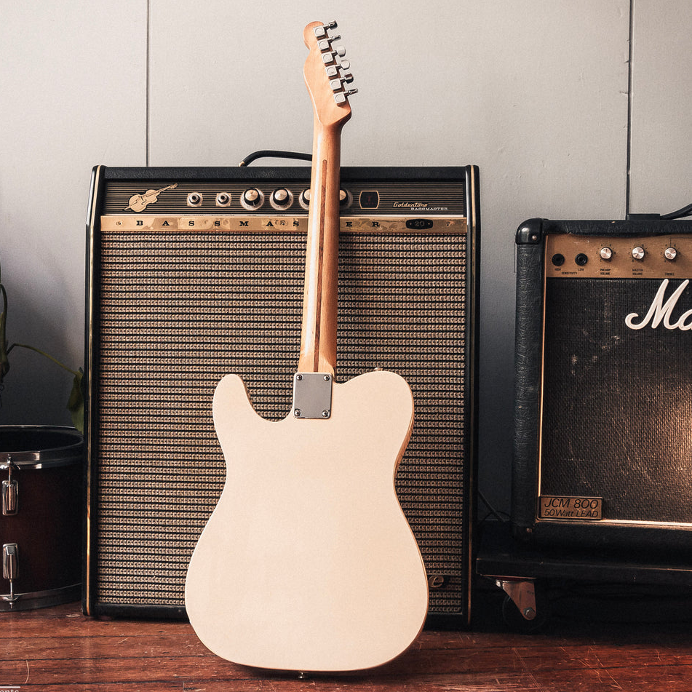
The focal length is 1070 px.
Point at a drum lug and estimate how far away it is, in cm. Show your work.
Pixel: (11, 569)
Edges: (11, 542), (12, 609)
Apparent span = √((12 - 11)² + (609 - 542)²) = 67 px
True span ≈ 10.8 cm
Depth = focal length · true span / apparent span = 1070 · 10.8 / 67 = 172.5 cm
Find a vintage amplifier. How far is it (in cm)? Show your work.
Pixel: (246, 323)
Edges: (89, 474), (476, 211)
Apparent span = √((476 - 89)² + (474 - 211)²) = 468 px
True span ≈ 75.1 cm
Depth = focal length · true span / apparent span = 1070 · 75.1 / 468 = 171.7 cm
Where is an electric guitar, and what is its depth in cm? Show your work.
Pixel: (310, 478)
Edges: (305, 670), (329, 27)
Apparent span = √((329 - 305)² + (670 - 27)²) = 643 px
True span ≈ 92.1 cm
Depth = focal length · true span / apparent span = 1070 · 92.1 / 643 = 153.3 cm
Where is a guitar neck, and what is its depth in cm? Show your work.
Pixel: (324, 199)
Edges: (319, 372), (329, 24)
Apparent span = √((329 - 319)² + (372 - 24)²) = 348 px
True span ≈ 53.9 cm
Depth = focal length · true span / apparent span = 1070 · 53.9 / 348 = 165.7 cm
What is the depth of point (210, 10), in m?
2.051
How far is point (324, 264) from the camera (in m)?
1.634
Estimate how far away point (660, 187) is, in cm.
201.6
